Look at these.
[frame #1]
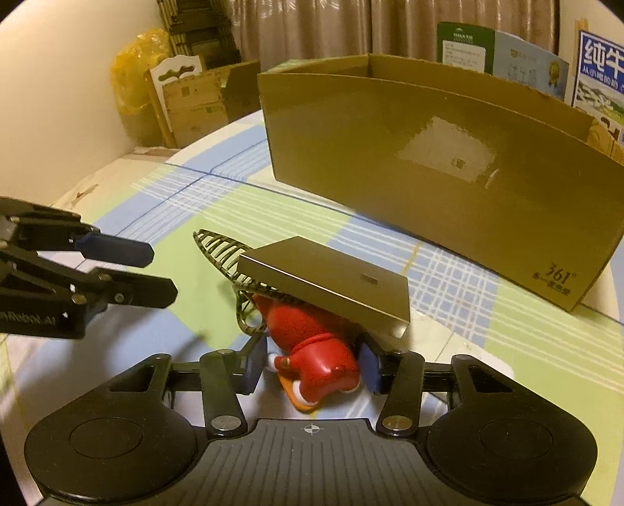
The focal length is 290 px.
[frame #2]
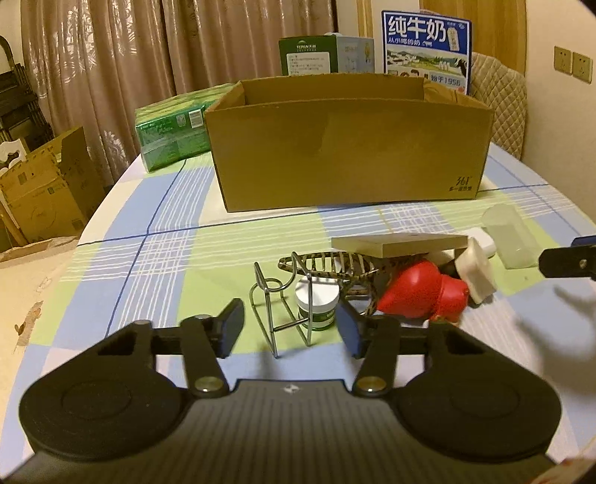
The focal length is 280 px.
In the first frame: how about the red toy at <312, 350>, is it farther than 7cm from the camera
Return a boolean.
true
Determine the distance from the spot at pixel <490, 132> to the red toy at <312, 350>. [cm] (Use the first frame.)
16.4cm
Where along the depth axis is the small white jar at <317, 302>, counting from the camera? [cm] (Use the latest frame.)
18.5cm
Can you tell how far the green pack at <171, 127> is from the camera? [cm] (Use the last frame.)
43.8cm
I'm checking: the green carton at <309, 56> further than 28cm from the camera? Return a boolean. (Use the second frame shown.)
true
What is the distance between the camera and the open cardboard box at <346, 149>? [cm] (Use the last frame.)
28.0cm
